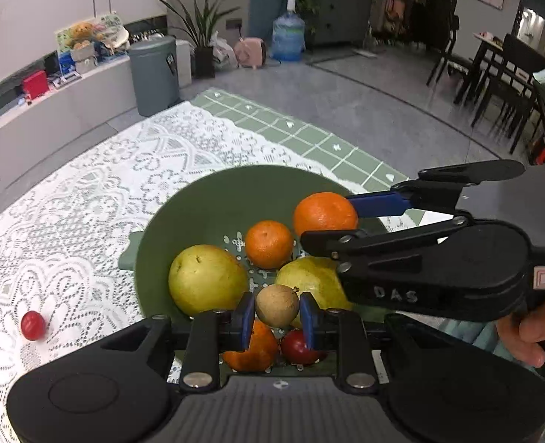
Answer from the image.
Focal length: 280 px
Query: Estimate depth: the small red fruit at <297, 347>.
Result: 7.8 in
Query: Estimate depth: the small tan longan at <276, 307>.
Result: 5.5 in
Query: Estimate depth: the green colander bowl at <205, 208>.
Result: 9.9 in
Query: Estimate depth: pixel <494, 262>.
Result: 3.0 in
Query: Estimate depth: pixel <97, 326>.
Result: 8.6 in
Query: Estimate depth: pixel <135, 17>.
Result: 47.6 in
